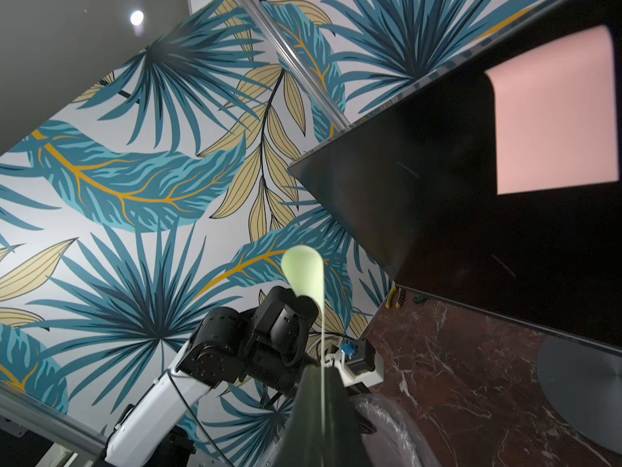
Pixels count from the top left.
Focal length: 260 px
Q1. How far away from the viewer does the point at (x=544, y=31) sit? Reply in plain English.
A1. Close to 128 mm.

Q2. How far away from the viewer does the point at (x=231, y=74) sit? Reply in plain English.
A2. Close to 719 mm.

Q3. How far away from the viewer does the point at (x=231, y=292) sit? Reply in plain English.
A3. Close to 746 mm.

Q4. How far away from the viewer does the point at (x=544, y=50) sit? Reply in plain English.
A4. Close to 132 mm.

